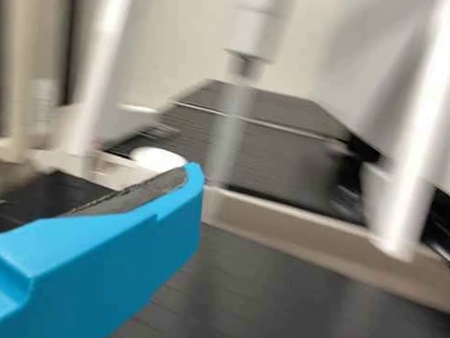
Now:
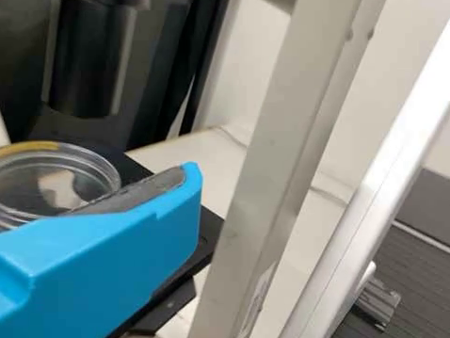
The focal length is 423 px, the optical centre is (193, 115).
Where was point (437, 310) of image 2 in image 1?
[199, 136]
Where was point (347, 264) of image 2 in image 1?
[95, 77]
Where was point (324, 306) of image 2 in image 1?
[87, 106]
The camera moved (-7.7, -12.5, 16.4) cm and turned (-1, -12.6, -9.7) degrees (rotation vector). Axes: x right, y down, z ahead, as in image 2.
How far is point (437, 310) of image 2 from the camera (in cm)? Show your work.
Match in image 1: (199, 136)
Lens distortion: small
With the camera's turn undone = (199, 136) rotated by (1, 12.6, 9.7) degrees = (290, 138)
Disparity in y = 138 - 310 = -172 px
Pixels from centre = 138 - 115 = 23 px
Depth = (focal length * move down - pixels from centre * move ahead) / disparity = (423 * (-12.5) - 23 * 16.4) / (-172) = (-5287.5 - 377.2) / (-172) = -5664.7 / (-172) = 32.9 cm
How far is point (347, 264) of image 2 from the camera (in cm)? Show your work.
Match in image 1: (95, 77)
Lens distortion: small
With the camera's turn undone = (95, 77) rotated by (1, 12.6, 9.7) degrees = (197, 63)
Disparity in y = 63 - 264 = -201 px
Pixels from centre = 63 - 115 = -52 px
Depth = (focal length * move down - pixels from centre * move ahead) / disparity = (423 * (-12.5) - (-52) * 16.4) / (-201) = (-5287.5 - (-852.8)) / (-201) = -4434.7 / (-201) = 22.1 cm
